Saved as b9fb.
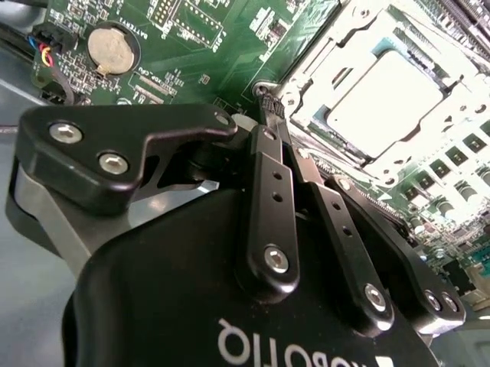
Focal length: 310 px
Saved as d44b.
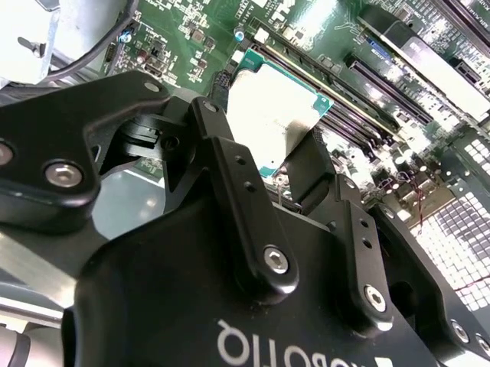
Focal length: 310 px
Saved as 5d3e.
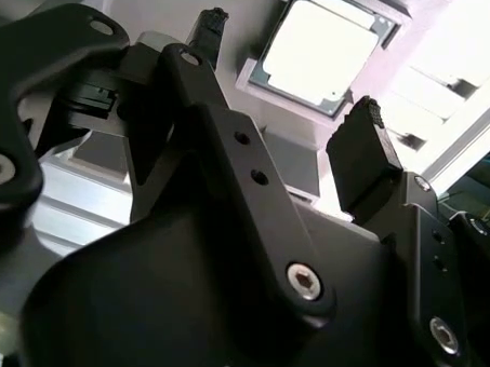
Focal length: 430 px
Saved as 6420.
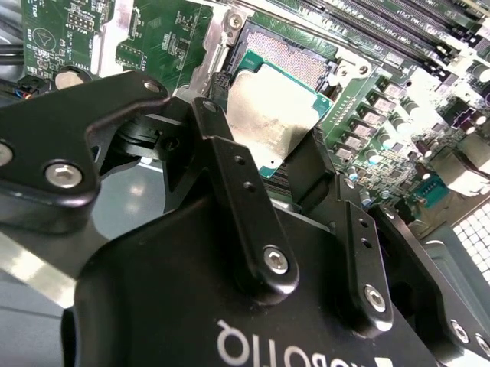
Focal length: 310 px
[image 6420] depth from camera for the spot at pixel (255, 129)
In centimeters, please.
15.2
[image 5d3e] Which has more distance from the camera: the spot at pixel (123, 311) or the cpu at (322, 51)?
cpu at (322, 51)
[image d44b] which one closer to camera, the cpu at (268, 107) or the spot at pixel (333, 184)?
spot at pixel (333, 184)
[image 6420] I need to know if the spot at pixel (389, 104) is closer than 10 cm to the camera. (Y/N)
N.
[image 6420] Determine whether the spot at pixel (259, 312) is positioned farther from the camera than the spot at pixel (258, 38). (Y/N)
N.
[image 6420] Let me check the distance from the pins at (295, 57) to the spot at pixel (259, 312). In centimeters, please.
15.4
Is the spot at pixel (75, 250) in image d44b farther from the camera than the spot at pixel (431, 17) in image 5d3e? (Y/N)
N.
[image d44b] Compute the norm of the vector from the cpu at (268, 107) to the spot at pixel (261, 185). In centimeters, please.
7.4
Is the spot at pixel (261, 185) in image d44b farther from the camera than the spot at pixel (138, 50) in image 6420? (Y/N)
N.
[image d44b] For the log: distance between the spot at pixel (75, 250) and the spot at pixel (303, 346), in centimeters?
5.4
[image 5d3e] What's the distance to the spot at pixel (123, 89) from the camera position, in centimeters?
11.0
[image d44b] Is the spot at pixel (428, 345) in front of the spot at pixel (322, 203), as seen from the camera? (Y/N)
Y.
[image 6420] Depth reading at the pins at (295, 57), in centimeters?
17.8
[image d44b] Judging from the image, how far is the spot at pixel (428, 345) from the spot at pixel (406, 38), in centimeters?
13.8
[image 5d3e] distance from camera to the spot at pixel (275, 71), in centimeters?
20.0
